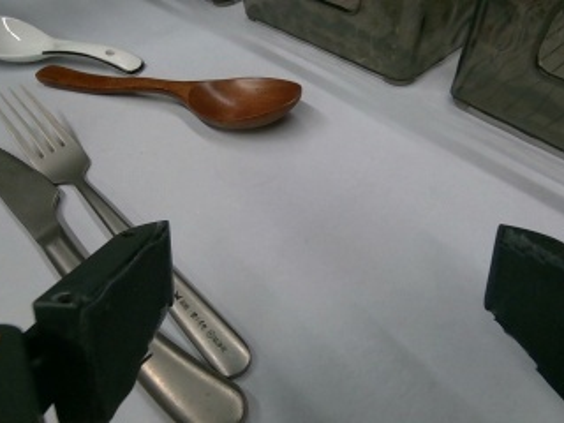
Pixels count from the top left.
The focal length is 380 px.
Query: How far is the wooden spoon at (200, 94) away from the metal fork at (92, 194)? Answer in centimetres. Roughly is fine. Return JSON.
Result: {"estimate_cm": 8}
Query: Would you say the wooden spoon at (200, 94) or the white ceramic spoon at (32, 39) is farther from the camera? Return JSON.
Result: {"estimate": "white ceramic spoon"}
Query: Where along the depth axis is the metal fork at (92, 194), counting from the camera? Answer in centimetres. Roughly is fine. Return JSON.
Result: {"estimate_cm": 18}
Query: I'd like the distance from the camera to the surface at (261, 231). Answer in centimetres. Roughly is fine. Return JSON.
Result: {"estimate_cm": 16}
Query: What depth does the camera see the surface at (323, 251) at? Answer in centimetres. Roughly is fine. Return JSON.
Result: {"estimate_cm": 15}
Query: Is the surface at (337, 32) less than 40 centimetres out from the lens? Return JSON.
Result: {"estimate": true}
